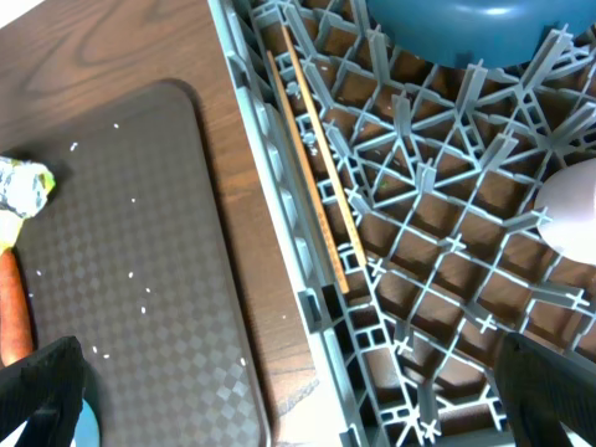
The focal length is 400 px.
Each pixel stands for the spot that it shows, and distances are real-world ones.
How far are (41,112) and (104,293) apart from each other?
0.244 meters

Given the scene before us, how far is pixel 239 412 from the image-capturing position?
0.381m

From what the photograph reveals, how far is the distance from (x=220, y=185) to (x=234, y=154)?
0.114 ft

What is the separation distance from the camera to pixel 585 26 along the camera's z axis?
0.273 metres

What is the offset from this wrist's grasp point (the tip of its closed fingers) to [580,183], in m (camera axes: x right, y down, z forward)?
(0.173, -0.059, 0.150)

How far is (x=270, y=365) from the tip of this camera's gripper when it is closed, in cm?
30.3

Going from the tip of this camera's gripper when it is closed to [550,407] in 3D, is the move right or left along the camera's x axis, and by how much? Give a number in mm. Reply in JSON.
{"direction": "right", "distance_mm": 47}

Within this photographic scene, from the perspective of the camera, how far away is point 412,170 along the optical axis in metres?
0.345

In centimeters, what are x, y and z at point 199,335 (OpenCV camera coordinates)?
(-9.8, 11.2, 39.9)

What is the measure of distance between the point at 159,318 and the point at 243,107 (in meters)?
0.238

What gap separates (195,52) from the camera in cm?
43.6

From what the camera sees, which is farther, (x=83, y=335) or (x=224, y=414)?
(x=83, y=335)

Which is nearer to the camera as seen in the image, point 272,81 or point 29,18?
point 272,81

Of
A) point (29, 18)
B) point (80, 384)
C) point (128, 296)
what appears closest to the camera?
point (80, 384)

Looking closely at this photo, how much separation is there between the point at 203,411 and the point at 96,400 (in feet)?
0.418

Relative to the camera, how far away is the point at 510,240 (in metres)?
0.333

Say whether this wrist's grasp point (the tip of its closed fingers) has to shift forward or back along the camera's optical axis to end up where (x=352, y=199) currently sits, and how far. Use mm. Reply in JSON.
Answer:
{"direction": "forward", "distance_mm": 229}

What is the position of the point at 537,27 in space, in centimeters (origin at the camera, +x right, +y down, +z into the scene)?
(16.0, -13.1, 26.9)

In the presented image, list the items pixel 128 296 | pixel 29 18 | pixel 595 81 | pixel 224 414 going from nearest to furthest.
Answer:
pixel 595 81
pixel 224 414
pixel 128 296
pixel 29 18

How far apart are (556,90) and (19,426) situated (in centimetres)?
39.3

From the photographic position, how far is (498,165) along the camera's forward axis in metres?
0.330

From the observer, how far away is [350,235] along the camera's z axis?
34.5 cm

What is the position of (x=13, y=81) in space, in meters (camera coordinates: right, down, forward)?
(-0.366, -0.183, 0.506)

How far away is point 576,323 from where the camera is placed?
1.028 feet

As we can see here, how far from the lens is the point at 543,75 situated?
302 millimetres

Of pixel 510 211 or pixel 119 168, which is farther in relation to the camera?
pixel 119 168

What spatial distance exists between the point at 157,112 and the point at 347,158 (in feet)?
0.732
